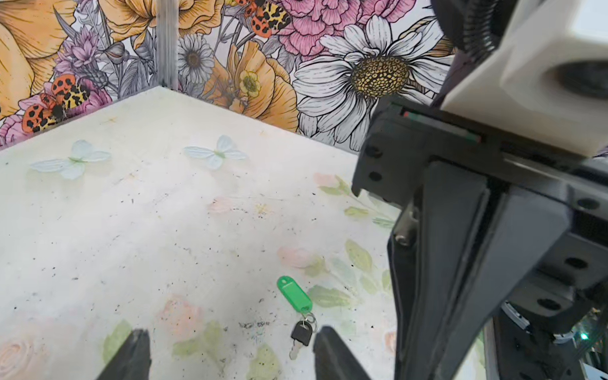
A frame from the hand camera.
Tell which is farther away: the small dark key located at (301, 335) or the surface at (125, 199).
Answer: the surface at (125, 199)
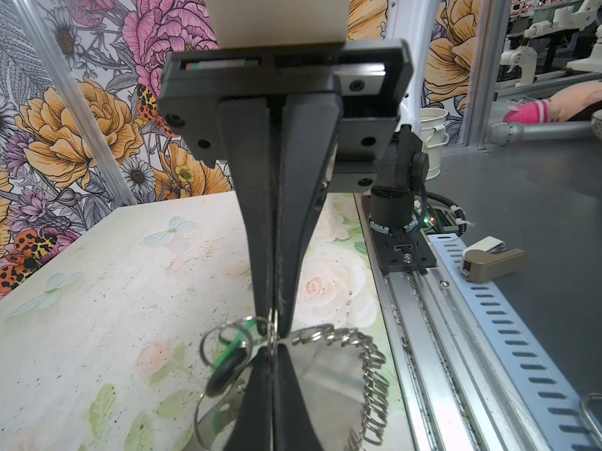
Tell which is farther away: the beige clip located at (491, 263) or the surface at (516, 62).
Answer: the surface at (516, 62)
